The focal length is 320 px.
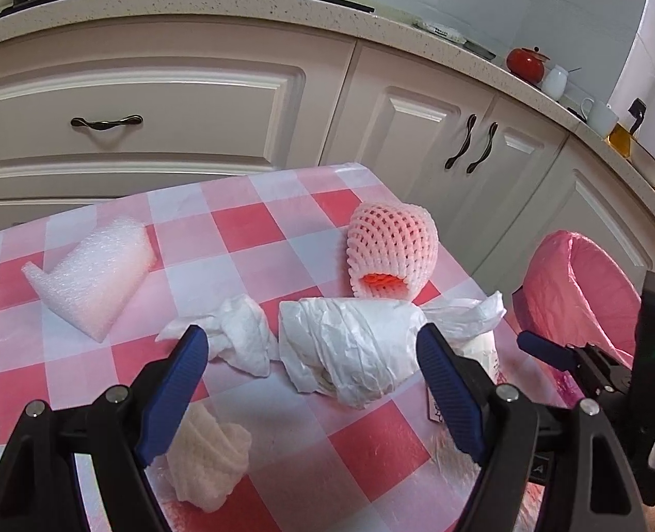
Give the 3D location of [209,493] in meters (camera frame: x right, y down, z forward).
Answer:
(-0.057, 0.115, 0.121)

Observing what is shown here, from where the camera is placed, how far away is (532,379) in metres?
0.261

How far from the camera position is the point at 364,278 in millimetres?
254

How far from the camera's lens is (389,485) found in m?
0.173

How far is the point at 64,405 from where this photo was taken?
14.1 centimetres

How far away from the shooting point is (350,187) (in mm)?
384

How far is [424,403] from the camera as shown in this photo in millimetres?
222

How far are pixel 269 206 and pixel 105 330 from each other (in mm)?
201

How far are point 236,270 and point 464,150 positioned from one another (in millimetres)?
524

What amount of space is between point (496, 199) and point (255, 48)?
2.183 ft

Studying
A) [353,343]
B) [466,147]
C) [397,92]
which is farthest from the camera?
[466,147]

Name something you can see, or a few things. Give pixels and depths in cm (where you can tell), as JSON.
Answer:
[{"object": "foam sheet", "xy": [97, 274], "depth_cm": 15.9}, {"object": "crumpled white bag", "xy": [350, 347], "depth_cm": 16.3}, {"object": "tissue", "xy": [242, 331], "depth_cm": 17.6}, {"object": "foam net", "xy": [392, 248]}, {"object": "small pale wad", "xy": [208, 465], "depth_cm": 12.6}]

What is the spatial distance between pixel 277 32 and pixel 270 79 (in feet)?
0.252

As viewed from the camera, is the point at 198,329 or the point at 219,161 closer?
the point at 198,329

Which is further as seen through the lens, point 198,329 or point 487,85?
point 487,85

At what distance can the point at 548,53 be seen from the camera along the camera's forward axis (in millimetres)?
735

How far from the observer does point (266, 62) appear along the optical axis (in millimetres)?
378

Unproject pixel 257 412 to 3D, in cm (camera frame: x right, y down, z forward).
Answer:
(-4.4, 9.6, 18.8)
